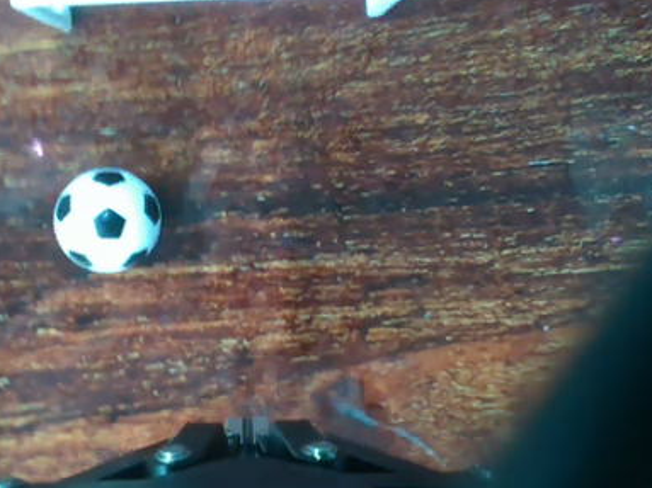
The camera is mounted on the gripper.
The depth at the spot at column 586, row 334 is 30.4 cm.
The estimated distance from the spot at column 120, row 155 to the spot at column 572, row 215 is 17.0 cm.
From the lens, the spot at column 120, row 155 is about 27.4 cm away.
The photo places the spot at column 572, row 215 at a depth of 29.7 cm.
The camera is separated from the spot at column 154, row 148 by 27.5 cm.
